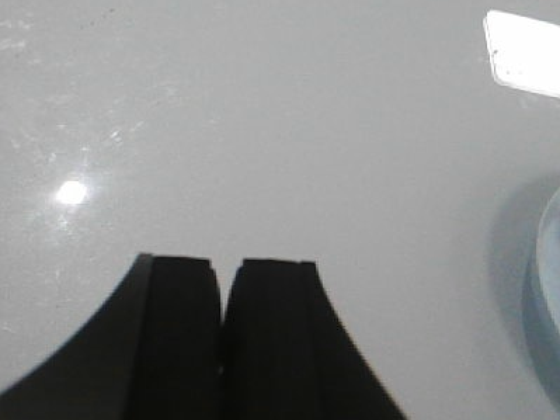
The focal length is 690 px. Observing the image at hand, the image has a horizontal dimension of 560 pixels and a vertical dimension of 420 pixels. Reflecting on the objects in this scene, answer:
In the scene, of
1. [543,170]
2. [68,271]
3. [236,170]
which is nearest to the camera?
[68,271]

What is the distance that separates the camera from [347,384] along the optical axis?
0.285 feet

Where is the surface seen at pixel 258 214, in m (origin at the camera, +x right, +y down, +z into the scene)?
(-0.012, 0.002, 0.376)

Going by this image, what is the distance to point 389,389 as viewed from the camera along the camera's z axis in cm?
34.6

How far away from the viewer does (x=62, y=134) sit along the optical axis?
36.6cm

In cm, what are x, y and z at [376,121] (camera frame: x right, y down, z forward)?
(6.1, -5.6, 43.7)

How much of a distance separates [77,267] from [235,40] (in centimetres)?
19.0

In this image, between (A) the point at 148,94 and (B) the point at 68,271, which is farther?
(A) the point at 148,94

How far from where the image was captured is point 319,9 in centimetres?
47.9

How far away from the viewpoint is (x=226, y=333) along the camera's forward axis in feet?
0.326

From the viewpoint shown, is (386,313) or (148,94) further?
(148,94)

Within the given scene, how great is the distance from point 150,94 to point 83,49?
51 mm

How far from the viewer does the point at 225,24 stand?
44.5 centimetres

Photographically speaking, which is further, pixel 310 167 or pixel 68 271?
pixel 310 167

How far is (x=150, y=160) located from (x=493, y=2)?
1.037 feet

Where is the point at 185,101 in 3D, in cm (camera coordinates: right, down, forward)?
(-5.6, -6.4, 40.2)

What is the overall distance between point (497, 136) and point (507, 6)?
14.0 cm

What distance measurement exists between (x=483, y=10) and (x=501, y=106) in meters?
0.096

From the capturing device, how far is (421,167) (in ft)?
1.400

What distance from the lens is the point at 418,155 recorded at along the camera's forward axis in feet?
1.417

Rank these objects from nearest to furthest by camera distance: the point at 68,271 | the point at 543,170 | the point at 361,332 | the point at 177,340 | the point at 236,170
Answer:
the point at 177,340 → the point at 68,271 → the point at 361,332 → the point at 236,170 → the point at 543,170

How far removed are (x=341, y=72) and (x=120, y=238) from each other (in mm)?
193

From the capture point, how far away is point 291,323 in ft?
0.322
